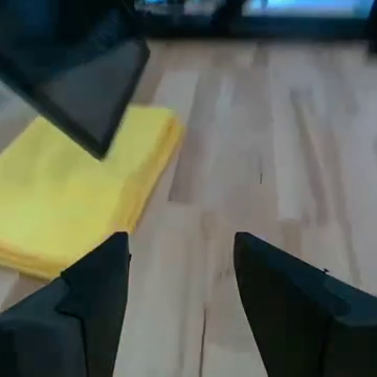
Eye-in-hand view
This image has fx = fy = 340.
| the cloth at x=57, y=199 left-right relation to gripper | left |
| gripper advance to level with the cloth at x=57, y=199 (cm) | 15.7 |
